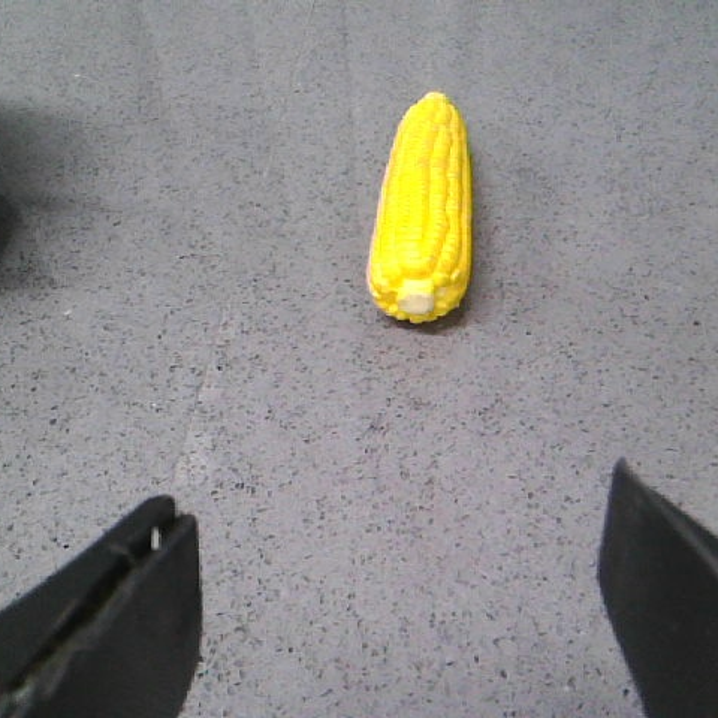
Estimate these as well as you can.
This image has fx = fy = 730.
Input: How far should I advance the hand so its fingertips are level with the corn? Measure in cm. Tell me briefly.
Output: Depth-wise, along the approach, the corn lies in front of the fingers by 23.8 cm.
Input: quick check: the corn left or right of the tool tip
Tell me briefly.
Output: To center on the corn, the arm must translate right.
